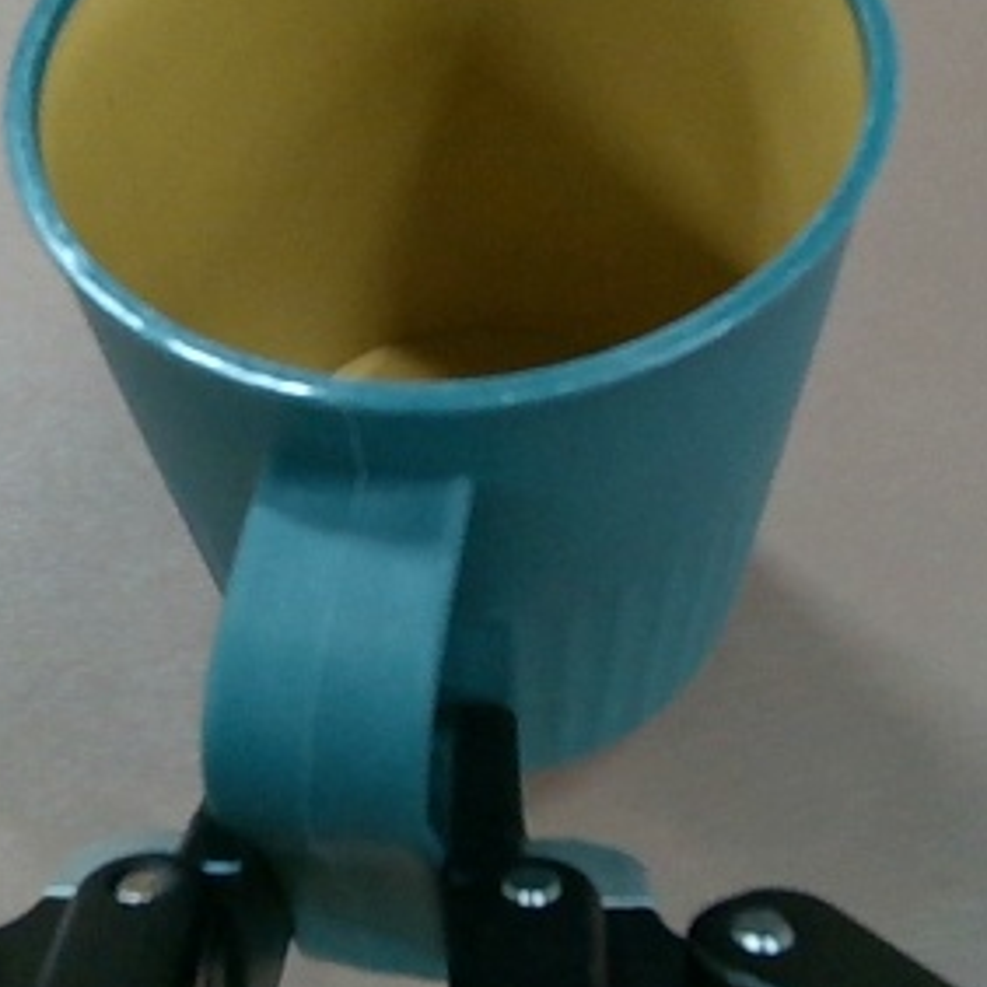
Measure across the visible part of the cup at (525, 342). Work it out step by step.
Real span ≈ 6.8 cm
Edge pixels: (156, 458), (844, 243)
Apparent span = √((844 − 156)² + (458 − 243)²) = 721 px
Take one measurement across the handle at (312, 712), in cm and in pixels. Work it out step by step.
Real span ≈ 1.9 cm
Edge pixels: (208, 705), (432, 721)
Apparent span = √((432 − 208)² + (721 − 705)²) = 225 px
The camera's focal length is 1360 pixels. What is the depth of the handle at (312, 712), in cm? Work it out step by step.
Distance = focal length × real span / apparent span = 1360 × 1.9 / 225 = 11.5 cm
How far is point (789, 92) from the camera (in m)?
0.144
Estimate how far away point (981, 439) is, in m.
0.232
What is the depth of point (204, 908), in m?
0.117
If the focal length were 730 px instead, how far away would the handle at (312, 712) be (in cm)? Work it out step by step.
Distance = focal length × real span / apparent span = 730 × 1.9 / 225 = 6.2 cm
